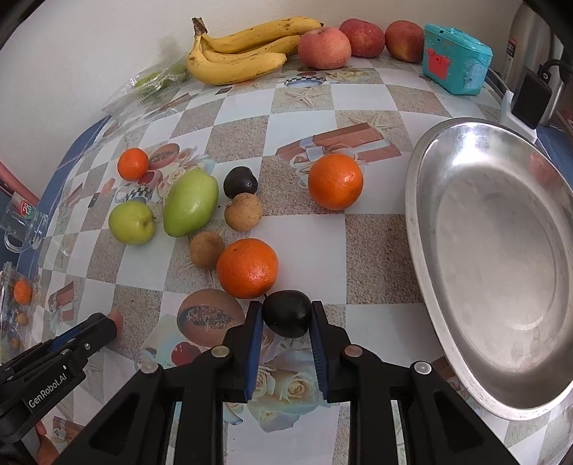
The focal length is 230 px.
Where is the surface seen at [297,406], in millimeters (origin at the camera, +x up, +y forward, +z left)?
(-97, 103, -6)

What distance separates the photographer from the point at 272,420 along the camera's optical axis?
0.331ft

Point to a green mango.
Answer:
(190, 201)

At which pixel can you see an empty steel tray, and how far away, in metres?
(428,231), 0.128 metres

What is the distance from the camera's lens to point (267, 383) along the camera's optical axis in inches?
4.42

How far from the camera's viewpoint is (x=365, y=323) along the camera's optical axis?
119mm

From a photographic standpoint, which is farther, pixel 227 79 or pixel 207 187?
pixel 227 79

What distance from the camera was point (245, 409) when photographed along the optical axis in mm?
106

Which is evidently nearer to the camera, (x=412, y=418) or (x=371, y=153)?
(x=412, y=418)

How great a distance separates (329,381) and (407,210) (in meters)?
0.092

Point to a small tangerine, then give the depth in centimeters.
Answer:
(133, 164), 20.7 centimeters

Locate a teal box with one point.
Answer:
(456, 63)

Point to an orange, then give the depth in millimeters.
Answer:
(247, 267), 118 millimeters

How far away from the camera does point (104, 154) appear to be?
0.288m

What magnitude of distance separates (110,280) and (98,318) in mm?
47

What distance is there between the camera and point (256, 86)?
0.843 ft

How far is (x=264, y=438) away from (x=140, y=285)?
0.488 ft

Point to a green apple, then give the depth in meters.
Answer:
(132, 222), 0.155 meters

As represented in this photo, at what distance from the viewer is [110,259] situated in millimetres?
183

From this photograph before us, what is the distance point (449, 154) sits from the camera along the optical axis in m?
0.146

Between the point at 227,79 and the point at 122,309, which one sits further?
the point at 227,79

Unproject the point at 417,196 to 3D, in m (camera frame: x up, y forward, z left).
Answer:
(0.022, 0.116, -0.075)

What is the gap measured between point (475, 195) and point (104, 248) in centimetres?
35.2
